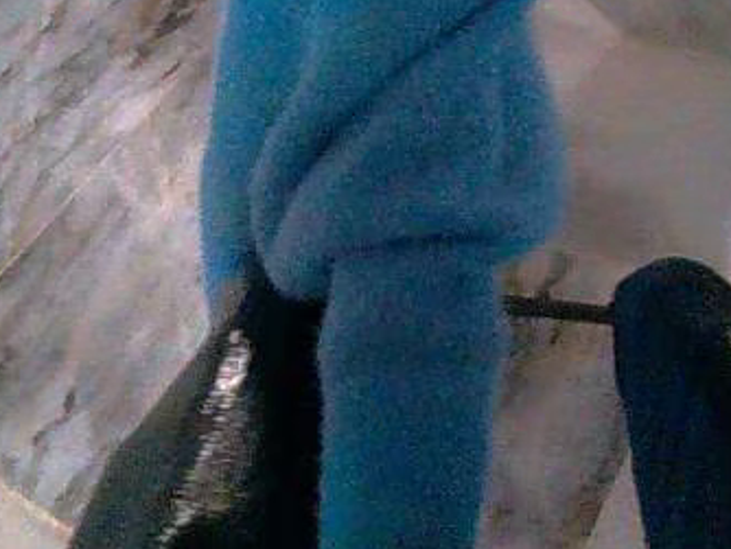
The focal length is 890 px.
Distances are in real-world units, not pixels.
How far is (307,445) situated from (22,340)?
81.7 cm

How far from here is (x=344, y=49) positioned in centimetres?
7.7

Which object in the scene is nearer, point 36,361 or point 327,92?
point 327,92

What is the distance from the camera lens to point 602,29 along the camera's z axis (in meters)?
0.969

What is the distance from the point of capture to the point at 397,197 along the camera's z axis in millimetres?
76

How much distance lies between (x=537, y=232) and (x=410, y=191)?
14 mm

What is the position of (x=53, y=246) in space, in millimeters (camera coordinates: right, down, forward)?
(-300, -28, 871)

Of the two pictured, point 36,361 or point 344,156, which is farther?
point 36,361

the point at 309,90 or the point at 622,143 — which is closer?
the point at 309,90

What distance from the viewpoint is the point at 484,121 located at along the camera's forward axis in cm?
7.8

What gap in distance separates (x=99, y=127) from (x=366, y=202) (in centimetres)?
91.8

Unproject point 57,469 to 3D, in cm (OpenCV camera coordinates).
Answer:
(-25.8, 16.4, 76.5)

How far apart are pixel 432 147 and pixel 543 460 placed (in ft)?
2.327

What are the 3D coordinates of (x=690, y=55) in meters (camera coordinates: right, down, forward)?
(0.355, -0.239, 0.946)

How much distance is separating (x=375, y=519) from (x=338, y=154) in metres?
0.031

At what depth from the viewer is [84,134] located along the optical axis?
0.936 meters

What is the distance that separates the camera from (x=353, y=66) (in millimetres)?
77

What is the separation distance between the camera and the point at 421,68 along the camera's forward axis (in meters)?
0.076

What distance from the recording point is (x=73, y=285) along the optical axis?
849 millimetres

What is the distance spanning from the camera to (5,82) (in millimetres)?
975
